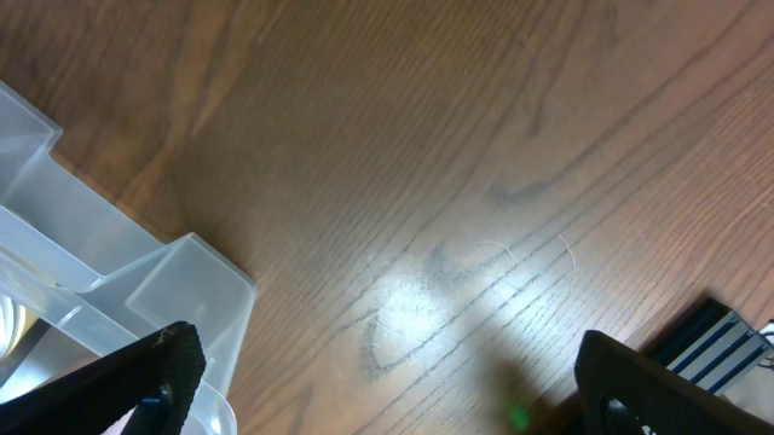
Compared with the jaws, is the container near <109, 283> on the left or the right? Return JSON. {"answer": "left"}
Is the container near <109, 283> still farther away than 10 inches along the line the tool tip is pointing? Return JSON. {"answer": false}
